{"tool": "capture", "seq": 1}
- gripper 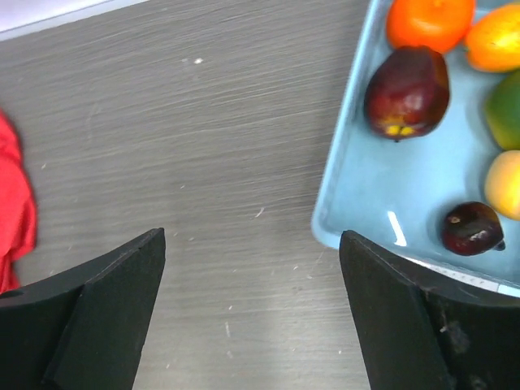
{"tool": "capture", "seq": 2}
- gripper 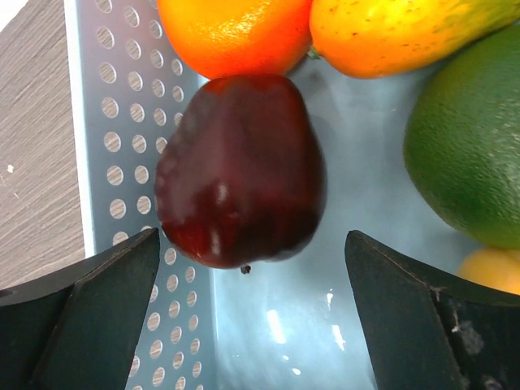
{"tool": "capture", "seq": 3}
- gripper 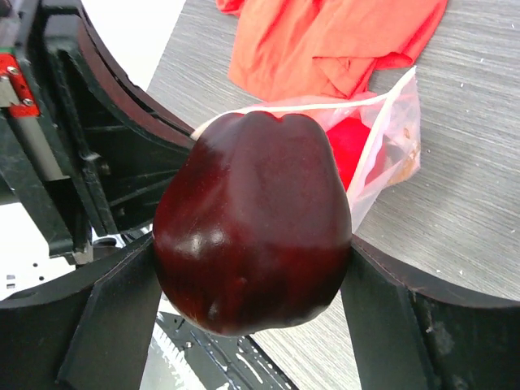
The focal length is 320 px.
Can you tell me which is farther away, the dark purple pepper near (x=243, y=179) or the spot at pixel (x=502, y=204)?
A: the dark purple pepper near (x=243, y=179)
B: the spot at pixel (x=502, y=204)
B
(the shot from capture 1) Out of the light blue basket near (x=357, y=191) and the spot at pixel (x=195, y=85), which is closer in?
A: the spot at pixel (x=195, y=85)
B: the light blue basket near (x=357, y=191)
B
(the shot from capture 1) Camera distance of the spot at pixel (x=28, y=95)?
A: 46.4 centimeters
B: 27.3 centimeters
A
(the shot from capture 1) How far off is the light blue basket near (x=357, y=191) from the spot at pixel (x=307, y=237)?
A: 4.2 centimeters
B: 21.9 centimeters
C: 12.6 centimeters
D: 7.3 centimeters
D
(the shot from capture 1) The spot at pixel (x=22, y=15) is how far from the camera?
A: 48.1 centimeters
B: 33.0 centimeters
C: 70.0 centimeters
A
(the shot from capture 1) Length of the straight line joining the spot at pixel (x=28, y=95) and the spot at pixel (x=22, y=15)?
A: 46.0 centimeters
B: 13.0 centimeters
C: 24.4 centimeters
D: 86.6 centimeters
B
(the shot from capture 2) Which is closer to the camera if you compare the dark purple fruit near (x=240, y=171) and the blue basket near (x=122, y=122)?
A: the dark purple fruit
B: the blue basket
A
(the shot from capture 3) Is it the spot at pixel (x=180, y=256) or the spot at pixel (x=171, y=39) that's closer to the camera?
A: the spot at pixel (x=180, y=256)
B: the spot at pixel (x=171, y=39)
A
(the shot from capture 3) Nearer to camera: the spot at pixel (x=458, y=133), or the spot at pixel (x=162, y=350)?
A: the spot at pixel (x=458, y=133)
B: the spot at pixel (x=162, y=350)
A
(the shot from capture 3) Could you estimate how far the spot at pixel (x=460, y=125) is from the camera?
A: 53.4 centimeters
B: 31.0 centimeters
B
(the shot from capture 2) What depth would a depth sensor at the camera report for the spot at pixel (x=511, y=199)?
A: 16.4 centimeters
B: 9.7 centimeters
B
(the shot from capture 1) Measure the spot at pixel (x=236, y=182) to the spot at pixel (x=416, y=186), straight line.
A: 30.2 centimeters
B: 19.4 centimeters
B
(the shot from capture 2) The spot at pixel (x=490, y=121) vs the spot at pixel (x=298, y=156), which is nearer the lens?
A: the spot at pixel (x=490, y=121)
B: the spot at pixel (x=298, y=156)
A
